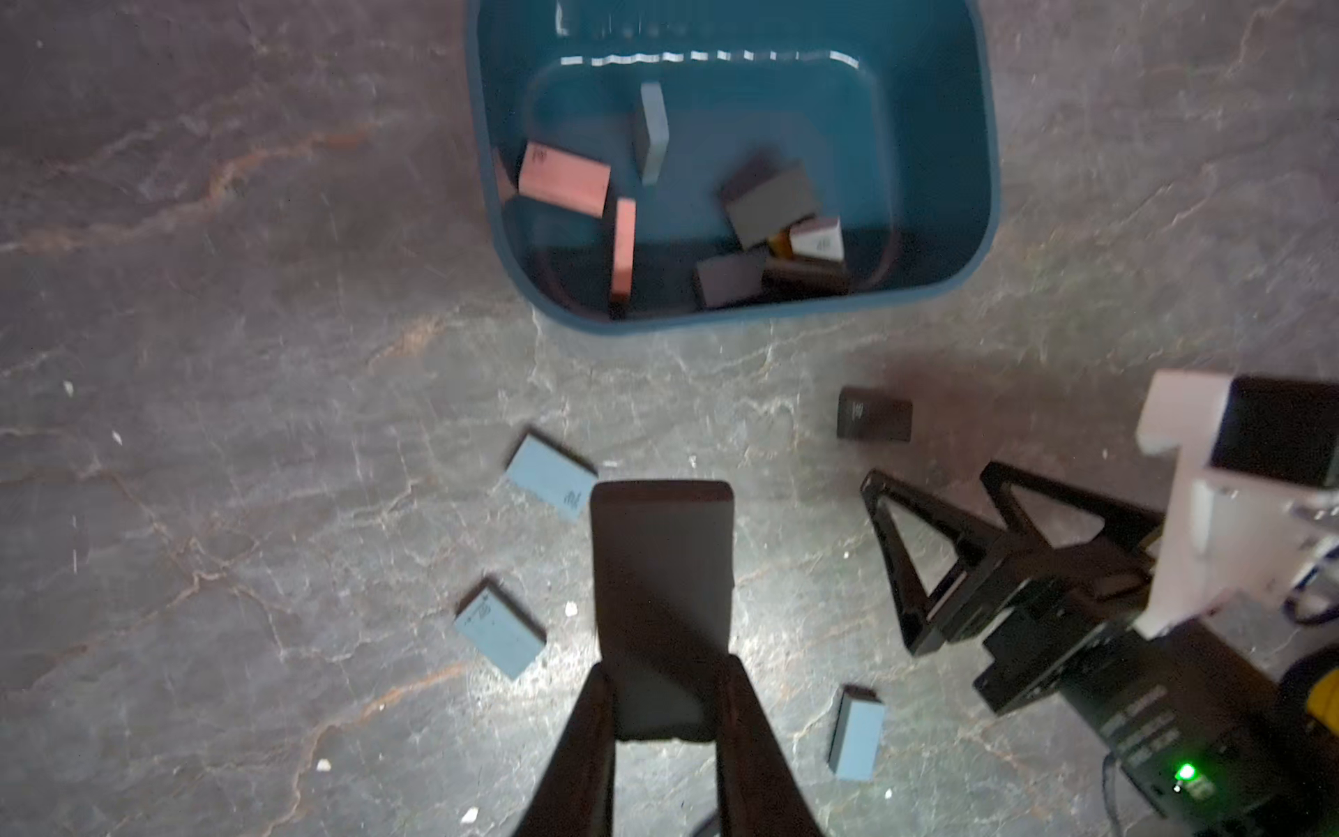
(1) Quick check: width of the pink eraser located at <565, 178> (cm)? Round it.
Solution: Approximately 3 cm
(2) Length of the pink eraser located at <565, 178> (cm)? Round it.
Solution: Approximately 4 cm
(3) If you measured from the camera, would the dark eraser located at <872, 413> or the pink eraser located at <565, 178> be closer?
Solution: The pink eraser
